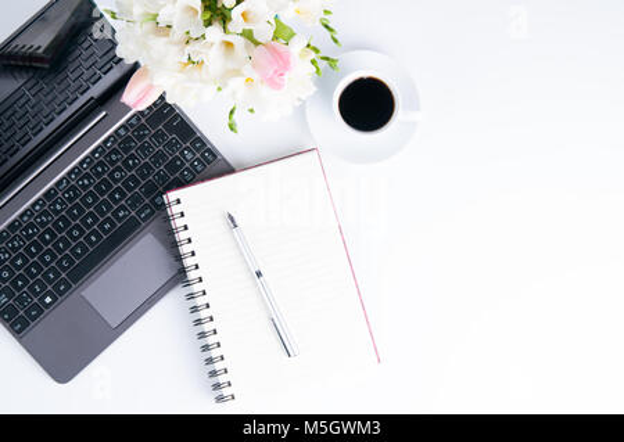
| the laptop key at <104, 250> maximum length | 3 inches |
| the white pen at <264, 290> maximum length | 6 inches |
| the spiral binding wire at <198, 306> maximum length | 7 inches |
